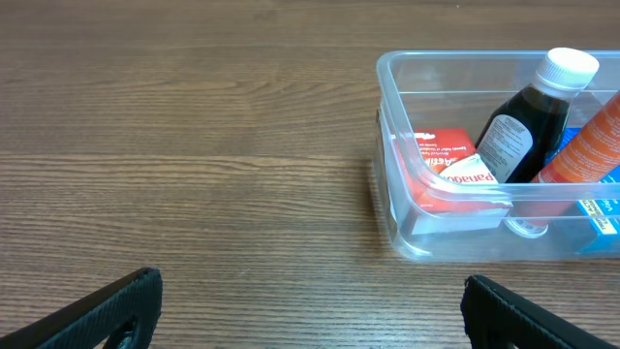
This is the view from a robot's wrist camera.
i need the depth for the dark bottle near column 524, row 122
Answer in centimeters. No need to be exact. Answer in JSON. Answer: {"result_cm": 23}
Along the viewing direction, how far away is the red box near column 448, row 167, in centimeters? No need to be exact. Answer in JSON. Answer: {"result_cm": 25}
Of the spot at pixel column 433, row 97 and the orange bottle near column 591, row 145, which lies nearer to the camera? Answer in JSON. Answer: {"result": "orange bottle near column 591, row 145"}
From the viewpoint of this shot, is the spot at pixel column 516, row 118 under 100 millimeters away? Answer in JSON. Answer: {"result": false}
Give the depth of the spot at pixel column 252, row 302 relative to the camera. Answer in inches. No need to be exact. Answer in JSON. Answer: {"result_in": 8}
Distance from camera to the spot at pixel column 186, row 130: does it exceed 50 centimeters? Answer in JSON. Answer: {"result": false}
